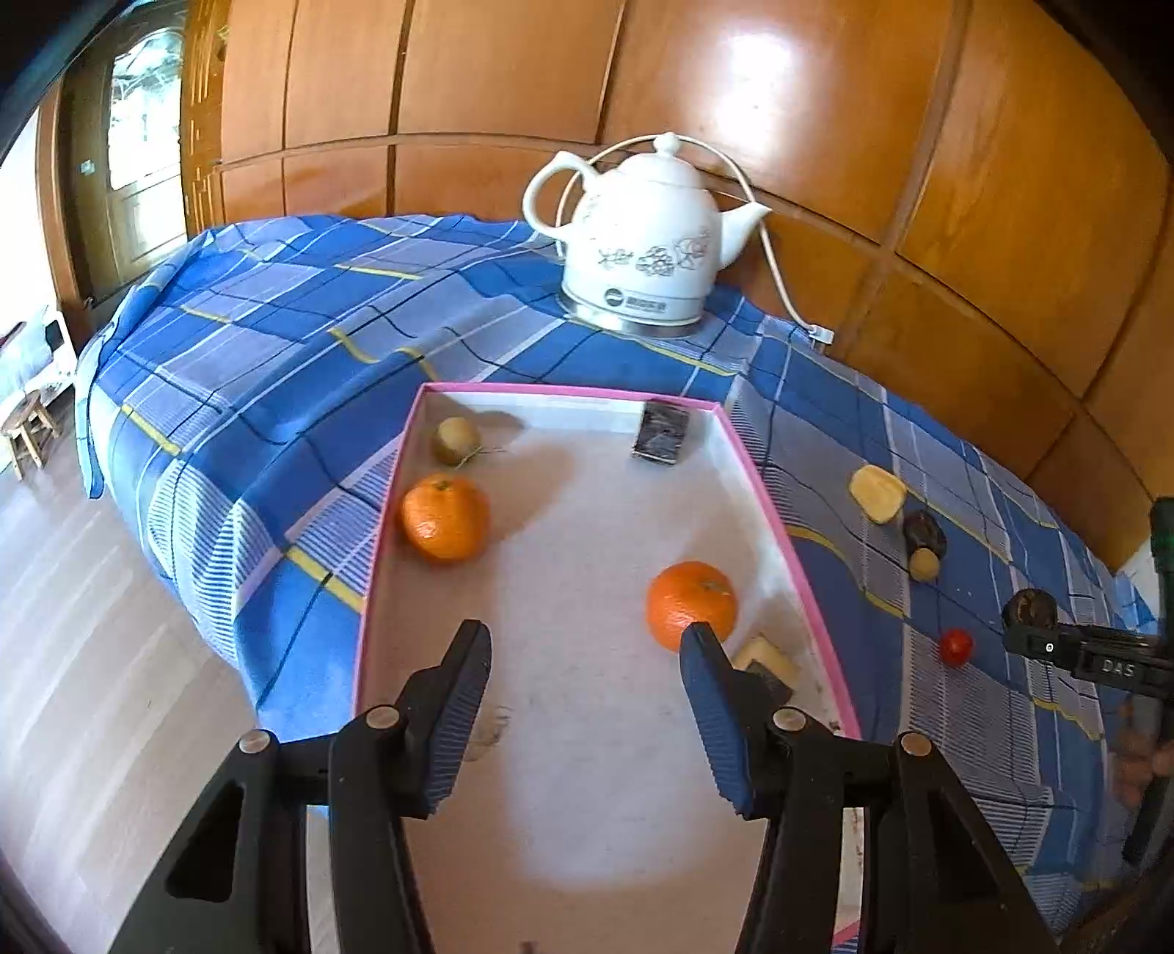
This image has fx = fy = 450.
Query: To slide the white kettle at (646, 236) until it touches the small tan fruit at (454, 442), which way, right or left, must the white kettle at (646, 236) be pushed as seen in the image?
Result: left
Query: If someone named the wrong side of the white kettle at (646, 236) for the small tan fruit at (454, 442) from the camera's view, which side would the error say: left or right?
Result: right
